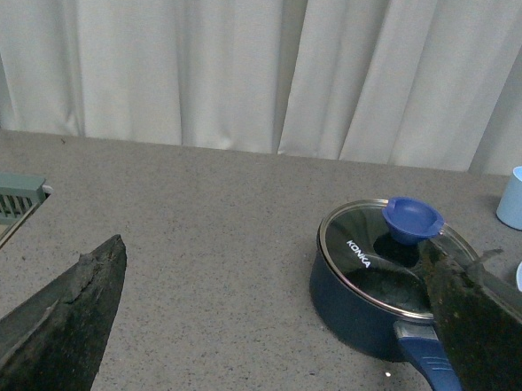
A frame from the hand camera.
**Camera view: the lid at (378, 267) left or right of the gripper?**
right

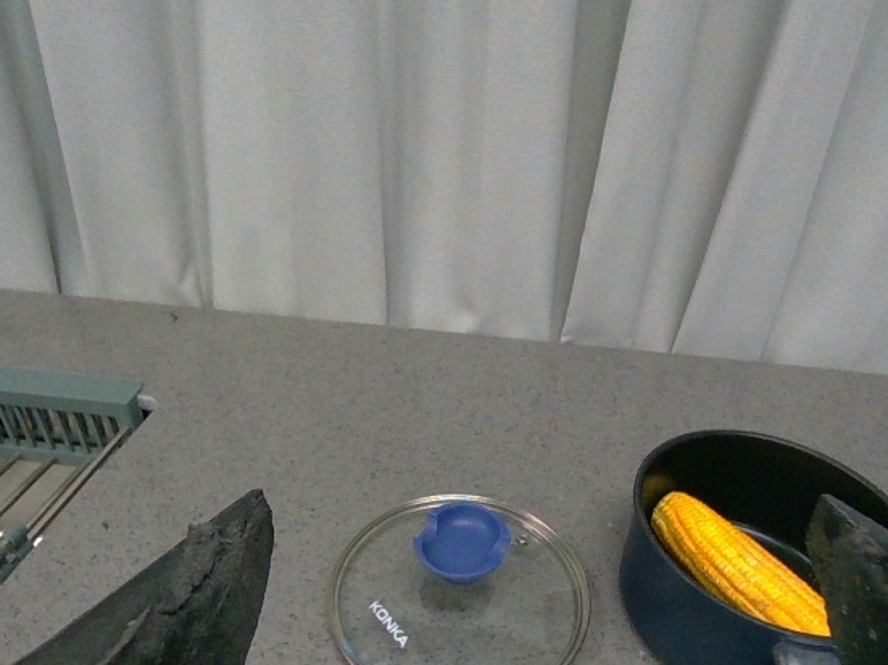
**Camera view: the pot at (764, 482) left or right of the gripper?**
right

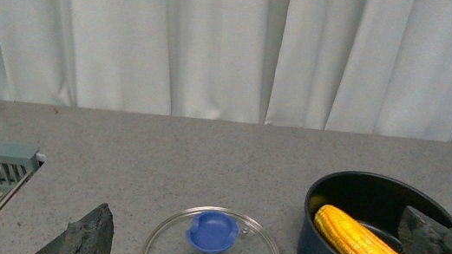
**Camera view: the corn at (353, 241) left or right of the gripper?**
right

